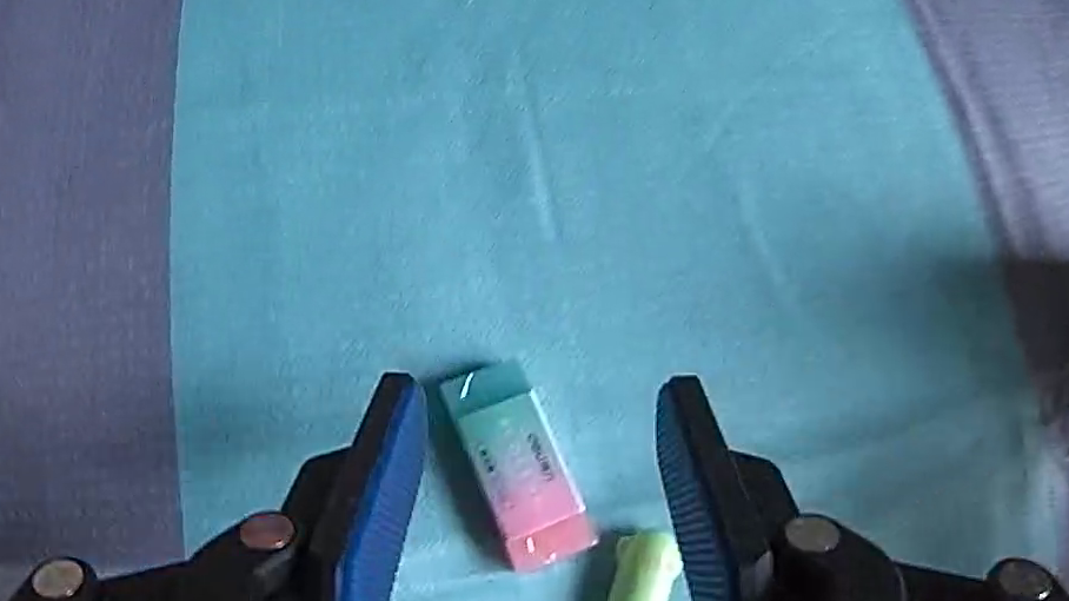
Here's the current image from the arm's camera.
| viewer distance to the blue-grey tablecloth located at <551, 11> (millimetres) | 211 |
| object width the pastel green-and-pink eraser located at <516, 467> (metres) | 0.020 |
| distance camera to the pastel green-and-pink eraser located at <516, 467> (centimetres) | 15.3 |
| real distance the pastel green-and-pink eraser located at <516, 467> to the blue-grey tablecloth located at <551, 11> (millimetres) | 130 |
